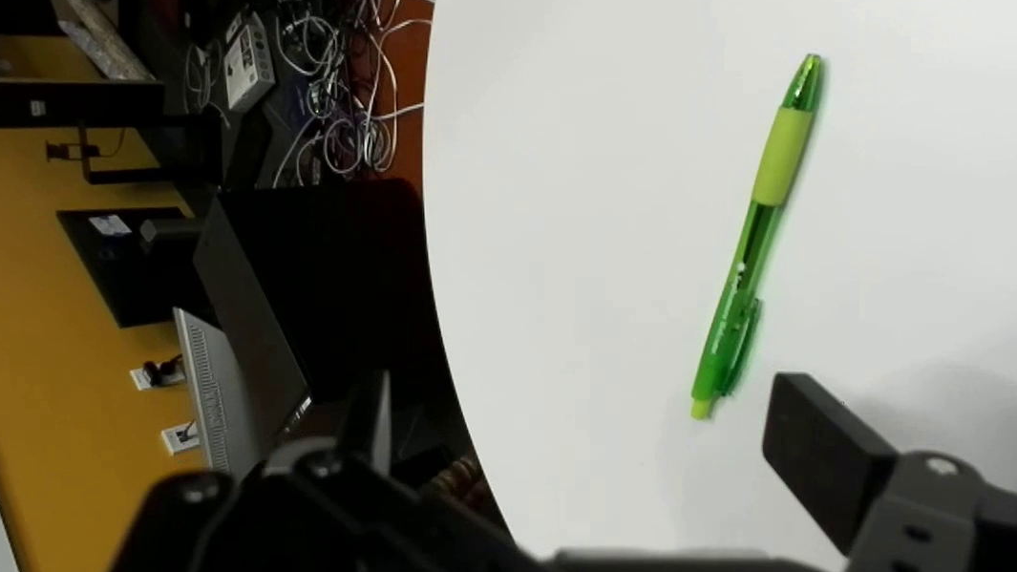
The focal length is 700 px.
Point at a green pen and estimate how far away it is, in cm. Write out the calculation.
Location: (752, 249)
Edges: (705, 419), (815, 55)
Span in the image = sqrt((815 - 705)^2 + (419 - 55)^2) = 380 px
True span ≈ 13.4 cm
Distance from the camera = focal length * true span / span in the image = 700 * 13.4 / 380 = 24.7 cm
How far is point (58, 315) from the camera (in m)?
1.92
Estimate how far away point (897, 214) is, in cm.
21.2
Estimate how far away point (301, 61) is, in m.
1.88
